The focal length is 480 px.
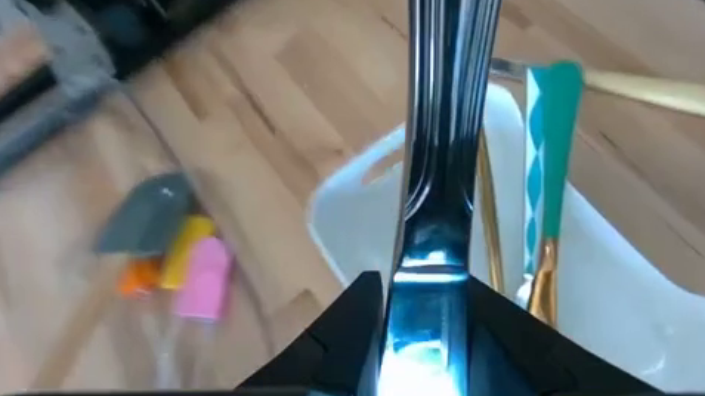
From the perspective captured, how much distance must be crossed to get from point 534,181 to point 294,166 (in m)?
0.19

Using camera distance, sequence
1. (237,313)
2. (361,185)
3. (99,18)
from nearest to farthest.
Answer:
(361,185) < (237,313) < (99,18)

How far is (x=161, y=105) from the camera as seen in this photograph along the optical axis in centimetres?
44.7

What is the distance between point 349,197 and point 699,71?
268mm

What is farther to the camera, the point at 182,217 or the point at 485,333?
the point at 182,217

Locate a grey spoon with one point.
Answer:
(436, 102)

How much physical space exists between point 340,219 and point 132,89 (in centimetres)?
29.4

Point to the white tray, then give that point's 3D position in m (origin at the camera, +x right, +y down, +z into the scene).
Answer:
[673, 337], at (0.181, 0.079, 0.258)

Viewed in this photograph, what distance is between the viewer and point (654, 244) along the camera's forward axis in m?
0.29

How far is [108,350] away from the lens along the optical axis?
14.29 inches

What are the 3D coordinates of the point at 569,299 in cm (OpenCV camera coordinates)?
(13.3, 6.2, 28.4)

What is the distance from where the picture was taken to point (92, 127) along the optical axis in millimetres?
459

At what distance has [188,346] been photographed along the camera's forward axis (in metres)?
0.35

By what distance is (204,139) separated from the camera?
419 millimetres

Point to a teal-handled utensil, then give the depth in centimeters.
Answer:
(546, 161), 26.4 centimeters

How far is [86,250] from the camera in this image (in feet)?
1.33

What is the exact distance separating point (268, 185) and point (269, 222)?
32mm

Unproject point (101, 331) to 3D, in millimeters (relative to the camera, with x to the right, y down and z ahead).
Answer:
(-192, 103, 371)

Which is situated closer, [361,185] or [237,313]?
[361,185]

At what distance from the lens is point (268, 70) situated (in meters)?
0.43
